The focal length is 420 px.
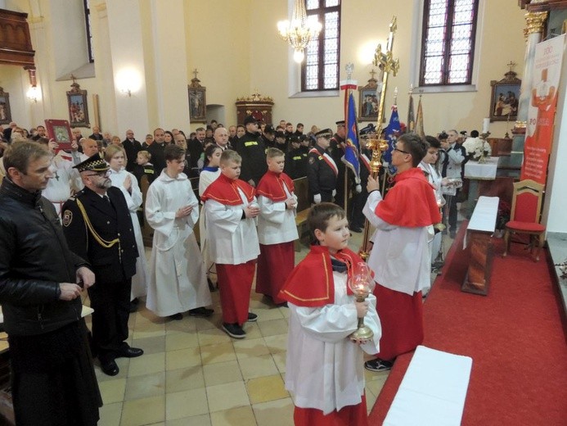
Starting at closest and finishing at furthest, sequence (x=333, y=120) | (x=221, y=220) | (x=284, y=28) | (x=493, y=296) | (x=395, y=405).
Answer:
(x=395, y=405), (x=221, y=220), (x=493, y=296), (x=284, y=28), (x=333, y=120)

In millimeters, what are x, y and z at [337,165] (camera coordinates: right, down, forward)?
(1081, -958, 8359)

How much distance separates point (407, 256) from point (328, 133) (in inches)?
163

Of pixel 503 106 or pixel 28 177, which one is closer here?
pixel 28 177

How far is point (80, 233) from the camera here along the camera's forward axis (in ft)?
10.9

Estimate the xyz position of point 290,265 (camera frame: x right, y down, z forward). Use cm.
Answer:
(8, 63, 499)

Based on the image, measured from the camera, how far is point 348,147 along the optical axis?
4.70 meters

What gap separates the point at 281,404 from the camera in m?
3.30

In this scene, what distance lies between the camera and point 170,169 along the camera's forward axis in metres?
4.37

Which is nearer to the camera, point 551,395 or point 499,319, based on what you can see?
point 551,395

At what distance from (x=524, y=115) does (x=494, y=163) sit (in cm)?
132

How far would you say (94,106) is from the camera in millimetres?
14789

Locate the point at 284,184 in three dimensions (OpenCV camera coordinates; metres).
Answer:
(0.01, -0.32, 4.80)

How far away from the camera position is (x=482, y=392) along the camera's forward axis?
10.9 feet

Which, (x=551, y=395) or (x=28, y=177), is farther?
(x=551, y=395)

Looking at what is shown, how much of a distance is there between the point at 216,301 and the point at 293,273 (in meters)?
3.15

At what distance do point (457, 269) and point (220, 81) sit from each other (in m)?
11.4

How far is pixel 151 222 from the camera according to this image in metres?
4.29

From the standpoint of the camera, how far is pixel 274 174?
4.71m

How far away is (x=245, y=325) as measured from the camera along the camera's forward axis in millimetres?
4586

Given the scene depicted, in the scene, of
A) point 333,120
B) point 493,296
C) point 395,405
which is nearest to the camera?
point 395,405

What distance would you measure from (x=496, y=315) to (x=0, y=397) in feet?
15.3

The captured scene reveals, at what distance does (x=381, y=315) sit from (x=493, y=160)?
291 inches
